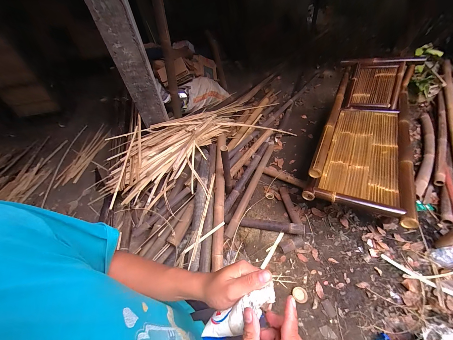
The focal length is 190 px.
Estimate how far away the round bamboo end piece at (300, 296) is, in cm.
120.8
